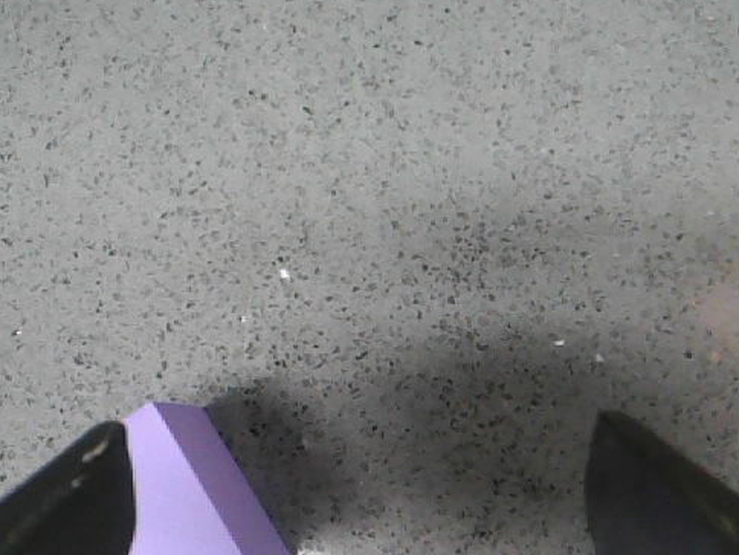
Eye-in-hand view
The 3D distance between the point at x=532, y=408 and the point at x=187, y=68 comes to 17.8 centimetres.
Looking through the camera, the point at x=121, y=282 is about 26.7 centimetres away.
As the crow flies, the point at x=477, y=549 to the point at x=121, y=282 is 15.2 centimetres.
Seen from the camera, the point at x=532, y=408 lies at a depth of 25.8 centimetres.
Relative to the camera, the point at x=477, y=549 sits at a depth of 24.9 centimetres.
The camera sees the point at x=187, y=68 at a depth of 28.4 centimetres.
